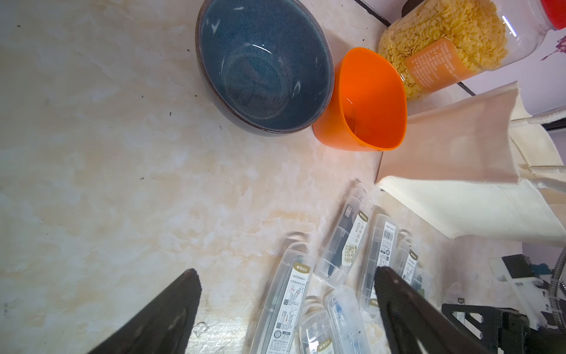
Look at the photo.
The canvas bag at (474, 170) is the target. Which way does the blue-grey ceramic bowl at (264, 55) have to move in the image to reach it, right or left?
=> right
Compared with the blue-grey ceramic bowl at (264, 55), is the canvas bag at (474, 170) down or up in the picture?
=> down
